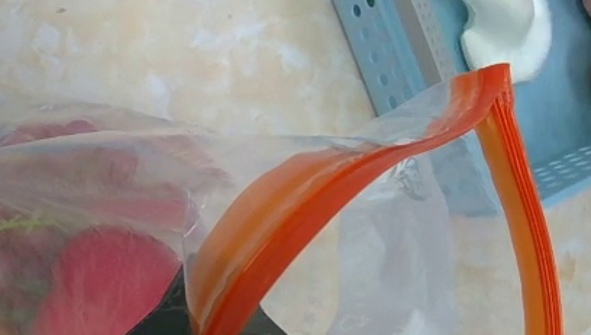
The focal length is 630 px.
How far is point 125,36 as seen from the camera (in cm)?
34.5

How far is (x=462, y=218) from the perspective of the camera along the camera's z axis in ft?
1.399

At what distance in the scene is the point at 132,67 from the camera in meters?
0.344

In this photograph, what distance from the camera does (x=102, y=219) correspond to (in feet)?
0.884

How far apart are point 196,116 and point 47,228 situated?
11.9 centimetres

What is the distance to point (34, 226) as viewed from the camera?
0.875 ft

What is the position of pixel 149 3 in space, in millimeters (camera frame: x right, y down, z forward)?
(-84, -94, 355)

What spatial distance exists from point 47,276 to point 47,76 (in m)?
0.118

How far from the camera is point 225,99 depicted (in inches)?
14.41

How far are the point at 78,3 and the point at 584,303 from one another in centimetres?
39.1

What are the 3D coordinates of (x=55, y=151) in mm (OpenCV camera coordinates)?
(-114, -8, 286)

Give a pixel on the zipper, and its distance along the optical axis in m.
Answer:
(341, 173), 0.106 m

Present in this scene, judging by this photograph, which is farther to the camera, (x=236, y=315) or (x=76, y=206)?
(x=76, y=206)

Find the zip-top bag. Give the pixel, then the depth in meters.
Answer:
(65, 195), 0.274 meters

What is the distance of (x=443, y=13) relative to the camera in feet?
1.467

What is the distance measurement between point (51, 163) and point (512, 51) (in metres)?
0.313

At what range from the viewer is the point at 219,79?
1.203ft

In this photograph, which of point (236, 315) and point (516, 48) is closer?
point (236, 315)
